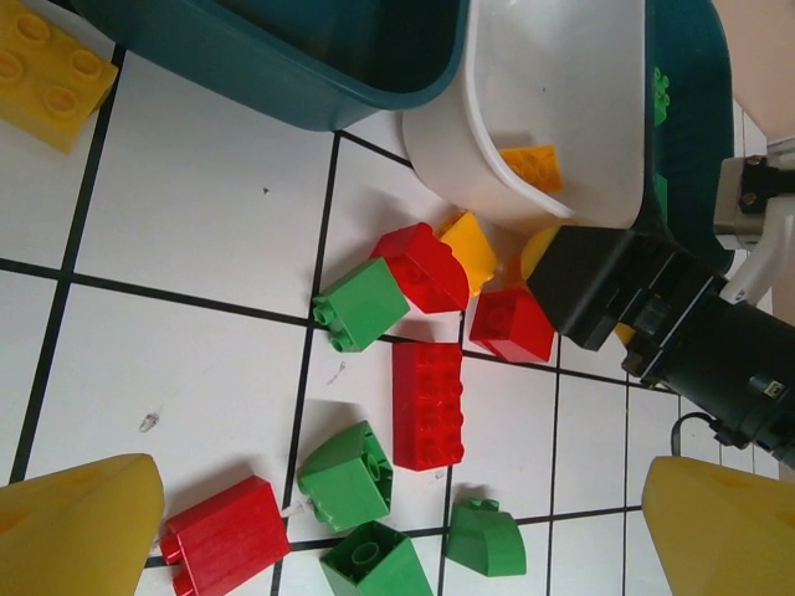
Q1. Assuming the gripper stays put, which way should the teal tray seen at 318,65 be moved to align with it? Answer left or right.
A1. Right.

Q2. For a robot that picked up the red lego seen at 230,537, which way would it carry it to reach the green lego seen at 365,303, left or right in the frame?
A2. Right.

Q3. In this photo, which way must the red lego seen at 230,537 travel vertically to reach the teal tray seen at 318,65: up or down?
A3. Up.

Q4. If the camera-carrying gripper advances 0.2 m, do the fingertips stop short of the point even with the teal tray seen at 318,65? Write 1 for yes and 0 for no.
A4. 0

